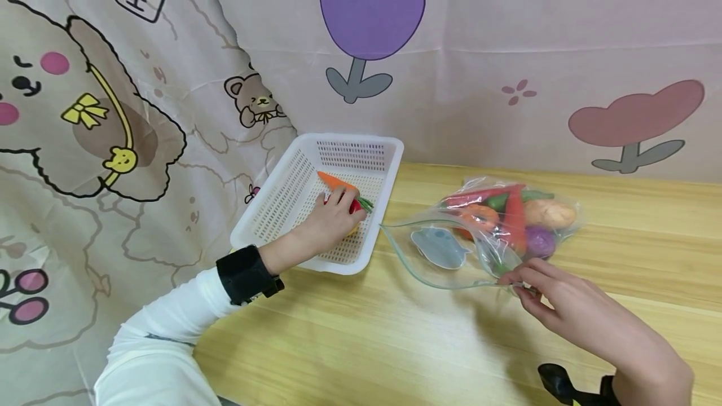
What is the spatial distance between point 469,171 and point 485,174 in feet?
0.127

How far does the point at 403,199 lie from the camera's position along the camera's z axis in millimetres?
580

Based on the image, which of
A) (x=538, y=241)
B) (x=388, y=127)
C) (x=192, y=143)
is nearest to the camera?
(x=538, y=241)

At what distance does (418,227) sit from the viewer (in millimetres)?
522

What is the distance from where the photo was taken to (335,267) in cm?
41.3

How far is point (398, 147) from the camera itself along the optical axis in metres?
0.547

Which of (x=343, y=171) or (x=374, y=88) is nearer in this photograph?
(x=374, y=88)

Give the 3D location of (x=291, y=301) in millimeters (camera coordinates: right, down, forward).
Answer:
(-122, 202, 480)

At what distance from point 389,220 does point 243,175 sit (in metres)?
0.361

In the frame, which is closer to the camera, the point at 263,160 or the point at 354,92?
the point at 354,92

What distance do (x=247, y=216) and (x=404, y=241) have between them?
1.038 ft

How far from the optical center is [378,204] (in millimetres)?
469

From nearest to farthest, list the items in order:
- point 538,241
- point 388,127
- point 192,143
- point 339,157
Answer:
point 538,241, point 192,143, point 388,127, point 339,157

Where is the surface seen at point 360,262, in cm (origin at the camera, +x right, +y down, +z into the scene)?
(0.5, 10.3, 41.0)

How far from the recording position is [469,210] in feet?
1.589

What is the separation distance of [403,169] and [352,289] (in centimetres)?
35.0

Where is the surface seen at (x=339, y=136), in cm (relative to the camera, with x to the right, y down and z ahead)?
(-4.2, -17.6, 60.8)

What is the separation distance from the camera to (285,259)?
1.047 ft

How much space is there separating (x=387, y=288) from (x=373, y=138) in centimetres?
35.3

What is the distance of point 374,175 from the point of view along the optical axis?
0.635 m

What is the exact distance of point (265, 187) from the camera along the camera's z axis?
1.781 ft

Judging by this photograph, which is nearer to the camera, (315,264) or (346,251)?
(315,264)

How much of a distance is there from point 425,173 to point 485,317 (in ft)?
1.172
